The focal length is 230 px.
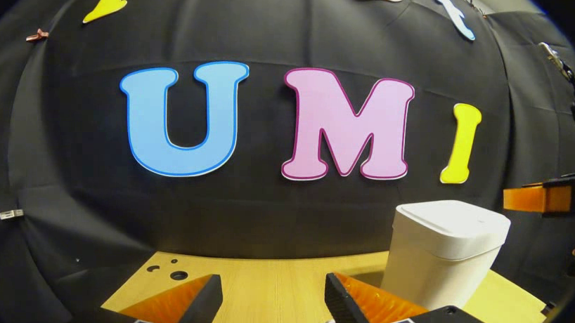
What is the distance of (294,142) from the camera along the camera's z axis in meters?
0.548

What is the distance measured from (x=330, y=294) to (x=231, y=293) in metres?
0.463

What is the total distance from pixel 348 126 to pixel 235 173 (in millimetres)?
314

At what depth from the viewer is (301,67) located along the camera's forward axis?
53.0 cm

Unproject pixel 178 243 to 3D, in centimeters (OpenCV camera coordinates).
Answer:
(-32.7, 27.5, 57.4)

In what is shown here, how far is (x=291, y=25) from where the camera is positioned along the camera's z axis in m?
0.516

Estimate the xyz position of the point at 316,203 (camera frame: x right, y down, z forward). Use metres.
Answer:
(0.078, 0.124, 0.580)

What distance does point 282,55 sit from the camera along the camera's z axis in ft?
1.711

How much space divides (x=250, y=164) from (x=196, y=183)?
14.8 cm

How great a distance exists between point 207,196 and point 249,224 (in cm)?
14.2

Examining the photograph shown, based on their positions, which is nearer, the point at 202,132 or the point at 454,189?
the point at 202,132

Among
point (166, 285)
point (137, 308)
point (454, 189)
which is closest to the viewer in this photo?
point (137, 308)

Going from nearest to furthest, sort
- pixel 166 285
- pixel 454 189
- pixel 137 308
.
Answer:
1. pixel 137 308
2. pixel 166 285
3. pixel 454 189

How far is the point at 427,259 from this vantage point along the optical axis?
0.277 m

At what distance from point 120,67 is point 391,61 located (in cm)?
77.5

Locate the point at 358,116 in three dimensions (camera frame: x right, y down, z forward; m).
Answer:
(0.186, -0.133, 0.555)

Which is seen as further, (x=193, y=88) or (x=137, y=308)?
(x=193, y=88)

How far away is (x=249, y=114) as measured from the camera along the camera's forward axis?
1.728 feet

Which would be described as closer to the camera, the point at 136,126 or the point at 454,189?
the point at 136,126

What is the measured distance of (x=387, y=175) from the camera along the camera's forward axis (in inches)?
22.66

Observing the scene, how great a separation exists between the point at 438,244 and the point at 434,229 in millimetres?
27

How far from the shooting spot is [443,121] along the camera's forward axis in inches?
23.31

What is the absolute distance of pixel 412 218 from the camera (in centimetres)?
34.0
